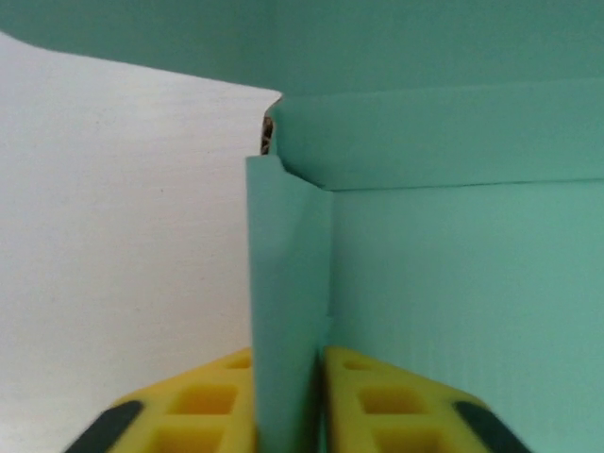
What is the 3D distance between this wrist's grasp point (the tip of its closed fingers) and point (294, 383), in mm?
27

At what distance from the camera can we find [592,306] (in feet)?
0.320

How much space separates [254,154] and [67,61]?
0.182 feet

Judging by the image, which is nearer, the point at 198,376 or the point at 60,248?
the point at 198,376

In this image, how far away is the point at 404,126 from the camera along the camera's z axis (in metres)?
0.089

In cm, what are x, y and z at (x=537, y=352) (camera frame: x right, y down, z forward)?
(6.4, 3.4, 9.8)

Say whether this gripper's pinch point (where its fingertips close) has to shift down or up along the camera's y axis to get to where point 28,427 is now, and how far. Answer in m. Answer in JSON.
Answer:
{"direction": "down", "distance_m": 0.019}

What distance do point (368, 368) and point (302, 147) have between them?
0.053 meters

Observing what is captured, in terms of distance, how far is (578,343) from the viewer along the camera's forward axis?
9.8 centimetres

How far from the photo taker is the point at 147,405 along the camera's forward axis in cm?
6.3

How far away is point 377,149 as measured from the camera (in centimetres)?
9.2

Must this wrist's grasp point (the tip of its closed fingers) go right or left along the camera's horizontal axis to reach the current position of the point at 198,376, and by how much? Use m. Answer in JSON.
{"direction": "left", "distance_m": 0.022}

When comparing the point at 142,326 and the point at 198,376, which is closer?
the point at 198,376

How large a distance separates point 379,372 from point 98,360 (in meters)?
0.074

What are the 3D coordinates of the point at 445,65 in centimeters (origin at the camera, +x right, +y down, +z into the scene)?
(3.5, -3.8, 8.7)

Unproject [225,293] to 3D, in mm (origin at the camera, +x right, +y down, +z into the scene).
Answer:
(-20, 18, 99)

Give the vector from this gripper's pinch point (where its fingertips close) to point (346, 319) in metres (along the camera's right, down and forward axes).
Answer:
(0.011, -0.010, 0.004)

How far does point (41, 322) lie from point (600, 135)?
151 mm

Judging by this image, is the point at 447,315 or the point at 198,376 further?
the point at 447,315

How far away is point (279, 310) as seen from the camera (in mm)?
62

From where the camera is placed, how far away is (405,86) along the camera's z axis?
0.286ft

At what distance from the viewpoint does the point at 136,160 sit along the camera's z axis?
98 millimetres

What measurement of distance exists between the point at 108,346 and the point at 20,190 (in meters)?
0.048

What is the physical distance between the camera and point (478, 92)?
87mm
